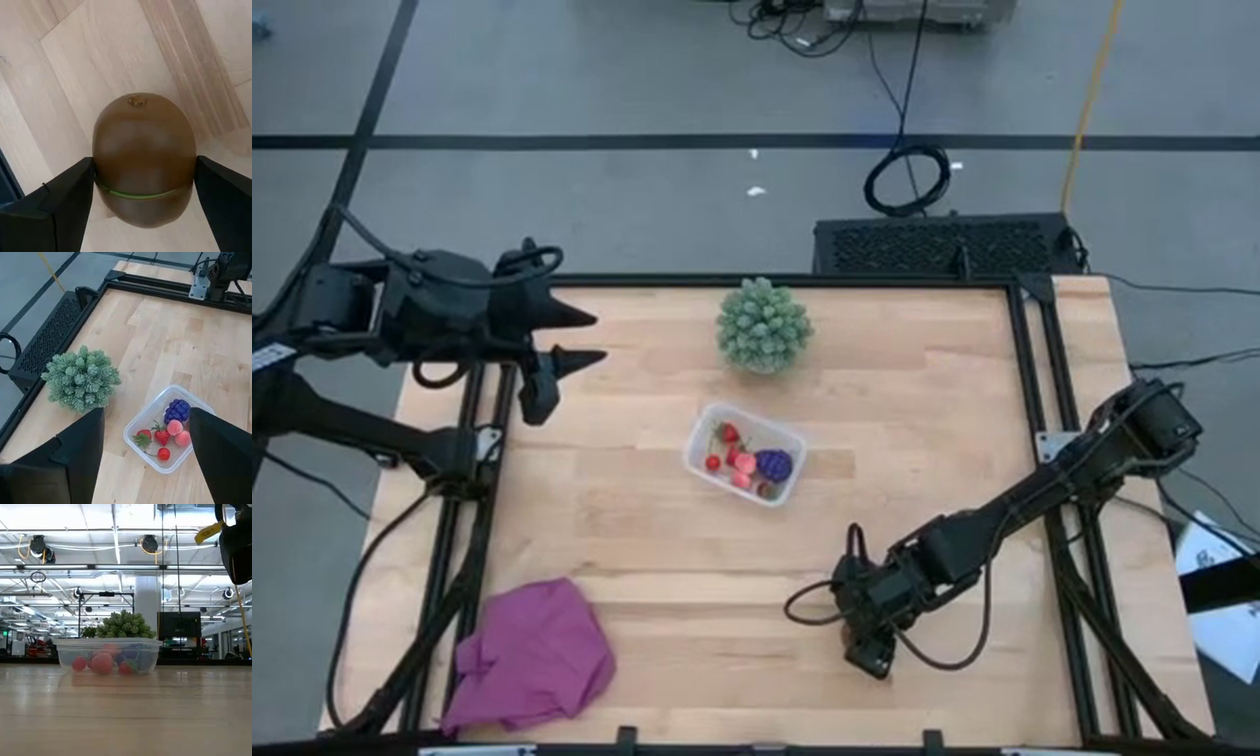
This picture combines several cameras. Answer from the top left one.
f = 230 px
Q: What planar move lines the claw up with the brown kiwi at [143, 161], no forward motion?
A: left by 0.1 centimeters, up by 0.9 centimeters
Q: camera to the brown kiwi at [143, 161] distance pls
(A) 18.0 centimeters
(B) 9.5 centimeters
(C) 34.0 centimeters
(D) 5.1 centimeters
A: B
